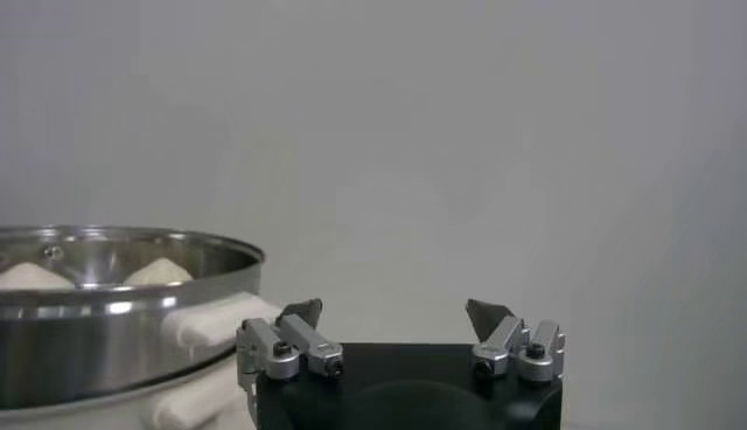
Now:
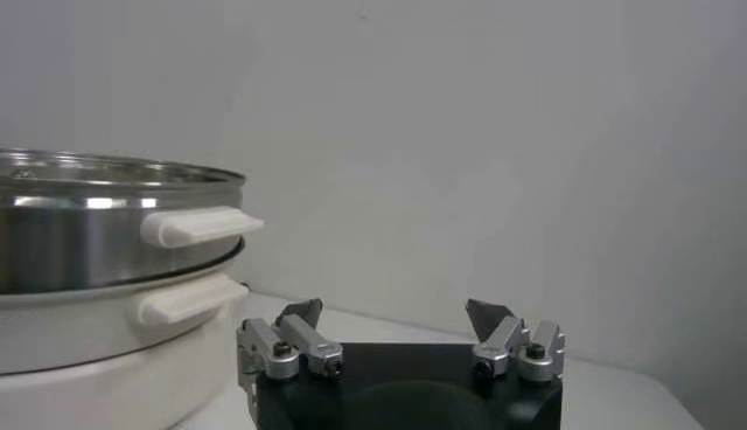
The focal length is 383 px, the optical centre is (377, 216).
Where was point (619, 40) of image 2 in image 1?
[639, 103]
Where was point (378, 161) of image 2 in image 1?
[397, 223]
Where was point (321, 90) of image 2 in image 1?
[339, 152]
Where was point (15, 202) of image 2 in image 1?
[38, 314]
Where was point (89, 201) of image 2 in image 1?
[109, 307]
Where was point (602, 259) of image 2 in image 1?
[635, 327]
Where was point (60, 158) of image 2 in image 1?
[86, 231]
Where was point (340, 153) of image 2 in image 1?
[358, 214]
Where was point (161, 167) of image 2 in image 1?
[183, 237]
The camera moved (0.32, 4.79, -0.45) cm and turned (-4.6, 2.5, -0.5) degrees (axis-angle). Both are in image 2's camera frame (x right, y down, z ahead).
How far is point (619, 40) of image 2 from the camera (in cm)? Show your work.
Same point in image 1: (639, 103)
Lens distortion: small
With the camera's turn undone = (639, 103) rotated by (4.6, -2.5, 0.5) degrees = (623, 75)
Shift in y = 75 − 40 = 35 px
Pixels from centre = 75 − 216 = -141 px
Depth = (focal length × move down − pixels from centre × move ahead) / shift = (383 × 4.79 − (-141) × (-0.45)) / 35 = (1834.57 − 63.45) / 35 = 1771.12 / 35 = 50.6 cm
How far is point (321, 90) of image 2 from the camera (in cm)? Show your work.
Same point in image 1: (339, 152)
Lens distortion: small
With the camera's turn undone = (339, 152) rotated by (4.6, -2.5, 0.5) degrees = (322, 119)
Shift in y = 119 − 90 = 29 px
Pixels from centre = 119 − 216 = -97 px
Depth = (focal length × move down − pixels from centre × move ahead) / shift = (383 × 4.79 − (-97) × (-0.45)) / 29 = (1834.57 − 43.65) / 29 = 1790.92 / 29 = 61.8 cm
